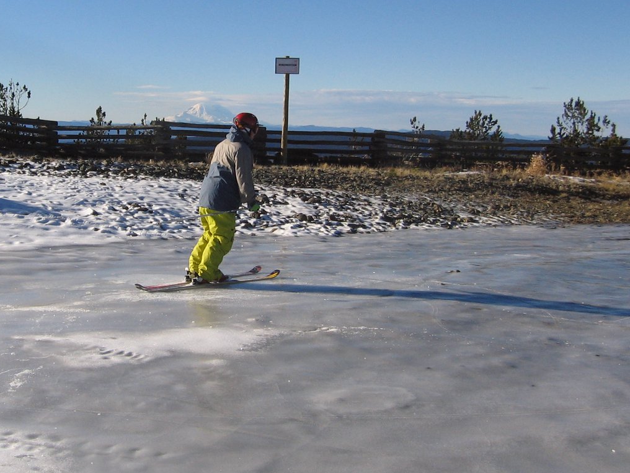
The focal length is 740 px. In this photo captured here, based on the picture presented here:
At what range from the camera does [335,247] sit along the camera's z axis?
10702 millimetres

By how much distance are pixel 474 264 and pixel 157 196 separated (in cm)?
643

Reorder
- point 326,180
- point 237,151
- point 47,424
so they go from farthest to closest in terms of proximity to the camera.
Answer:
1. point 326,180
2. point 237,151
3. point 47,424

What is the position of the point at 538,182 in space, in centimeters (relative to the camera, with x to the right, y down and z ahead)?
(610, -152, 2092)

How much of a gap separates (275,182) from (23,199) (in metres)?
6.16

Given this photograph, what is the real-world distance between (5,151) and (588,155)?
19757 mm

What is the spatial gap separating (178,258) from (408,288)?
3.13 m

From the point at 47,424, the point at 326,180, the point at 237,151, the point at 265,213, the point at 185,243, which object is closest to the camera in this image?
the point at 47,424

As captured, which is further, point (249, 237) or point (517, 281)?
point (249, 237)

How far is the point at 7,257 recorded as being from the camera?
8.66 m

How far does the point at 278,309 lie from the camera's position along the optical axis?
648 cm

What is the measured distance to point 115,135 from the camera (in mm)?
22227

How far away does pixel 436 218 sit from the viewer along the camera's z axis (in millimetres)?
14319

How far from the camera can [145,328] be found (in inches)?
224

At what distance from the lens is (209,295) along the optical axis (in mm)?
7013

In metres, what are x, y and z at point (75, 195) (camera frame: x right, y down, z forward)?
(-4.25, -0.72, 12.78)

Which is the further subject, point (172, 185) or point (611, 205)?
point (611, 205)

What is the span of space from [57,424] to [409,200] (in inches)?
501

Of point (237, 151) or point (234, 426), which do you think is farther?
point (237, 151)

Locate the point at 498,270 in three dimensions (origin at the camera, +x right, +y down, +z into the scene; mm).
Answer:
(2142, 392, 8975)

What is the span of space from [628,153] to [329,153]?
10940mm

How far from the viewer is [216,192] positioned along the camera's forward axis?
7.34m

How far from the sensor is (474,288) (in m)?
7.76
